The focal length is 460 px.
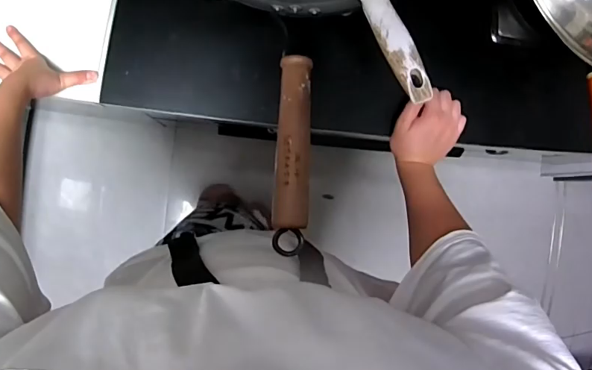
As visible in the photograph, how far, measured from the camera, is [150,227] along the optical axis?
1.317 m

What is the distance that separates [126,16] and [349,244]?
1.045m

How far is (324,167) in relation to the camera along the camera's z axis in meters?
1.420

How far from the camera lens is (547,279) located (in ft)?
4.999

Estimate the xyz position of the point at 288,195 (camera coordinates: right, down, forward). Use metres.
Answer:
(-0.006, 0.009, 0.391)

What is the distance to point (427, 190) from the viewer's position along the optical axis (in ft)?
1.829

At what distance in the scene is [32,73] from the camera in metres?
0.478

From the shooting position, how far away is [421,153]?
1.955ft

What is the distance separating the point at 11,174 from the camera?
377 mm

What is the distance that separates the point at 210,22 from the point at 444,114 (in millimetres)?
340

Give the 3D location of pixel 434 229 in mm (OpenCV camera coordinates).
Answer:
(158, 56, 514)

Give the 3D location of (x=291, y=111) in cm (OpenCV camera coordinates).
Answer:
(-0.4, -6.5, 39.9)

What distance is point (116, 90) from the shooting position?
570mm

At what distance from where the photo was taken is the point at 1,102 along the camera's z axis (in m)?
0.419
